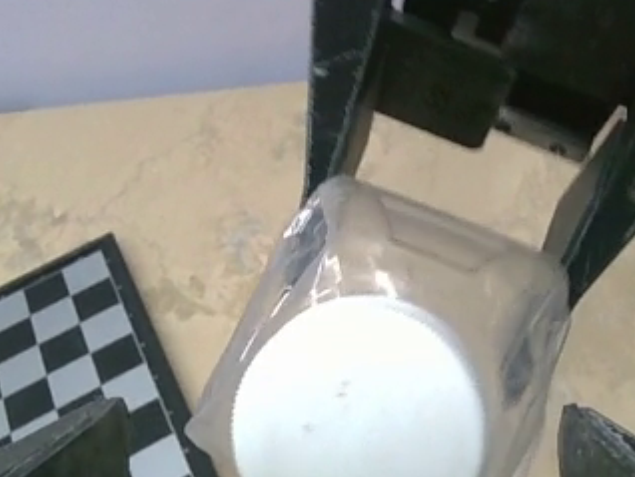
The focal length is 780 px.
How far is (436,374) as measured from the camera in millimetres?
109

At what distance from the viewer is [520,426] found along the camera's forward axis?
0.498ft

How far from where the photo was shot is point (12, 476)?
4.18 inches

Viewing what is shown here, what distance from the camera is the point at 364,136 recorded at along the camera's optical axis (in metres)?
0.238

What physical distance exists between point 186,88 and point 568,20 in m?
0.728

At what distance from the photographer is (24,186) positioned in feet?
2.675

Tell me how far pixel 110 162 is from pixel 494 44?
0.637 meters

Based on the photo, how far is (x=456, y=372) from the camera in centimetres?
10.9

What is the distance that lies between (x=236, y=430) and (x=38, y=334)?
55.8 cm

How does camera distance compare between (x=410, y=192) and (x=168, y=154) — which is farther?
(x=168, y=154)

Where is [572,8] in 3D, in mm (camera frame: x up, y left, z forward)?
(58, -64, 195)

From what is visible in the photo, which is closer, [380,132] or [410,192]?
[410,192]

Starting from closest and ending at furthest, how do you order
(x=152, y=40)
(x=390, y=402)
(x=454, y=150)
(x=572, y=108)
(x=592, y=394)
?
(x=390, y=402)
(x=572, y=108)
(x=592, y=394)
(x=454, y=150)
(x=152, y=40)

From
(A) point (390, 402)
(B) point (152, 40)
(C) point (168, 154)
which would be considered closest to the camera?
(A) point (390, 402)

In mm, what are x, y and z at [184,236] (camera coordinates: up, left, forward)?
(1, 116, 701)

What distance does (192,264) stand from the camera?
26.52 inches

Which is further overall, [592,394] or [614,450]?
[592,394]

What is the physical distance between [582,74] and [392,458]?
0.142 m

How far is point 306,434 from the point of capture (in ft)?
0.368

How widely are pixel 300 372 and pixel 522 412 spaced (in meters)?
0.061

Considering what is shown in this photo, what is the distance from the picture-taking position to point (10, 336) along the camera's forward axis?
0.637 metres

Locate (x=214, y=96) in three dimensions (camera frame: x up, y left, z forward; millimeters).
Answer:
(148, 106, 845)

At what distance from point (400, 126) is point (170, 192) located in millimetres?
224
